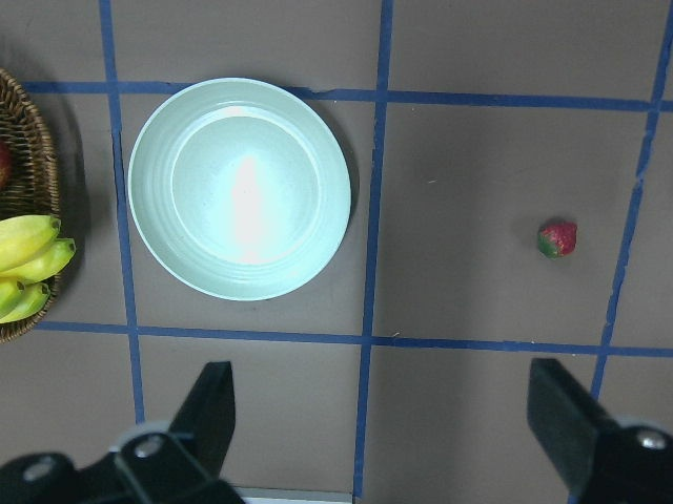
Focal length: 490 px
Tell me the distance from the viewpoint to pixel (366, 311).
19.2 inches
Find the depth of pixel (249, 127).
17.0 inches
What is the depth value of pixel (589, 25)?
16.1 inches
Camera distance of pixel (207, 21)?
16.4 inches
Guess how far pixel (555, 43) is from the lens.
16.3 inches
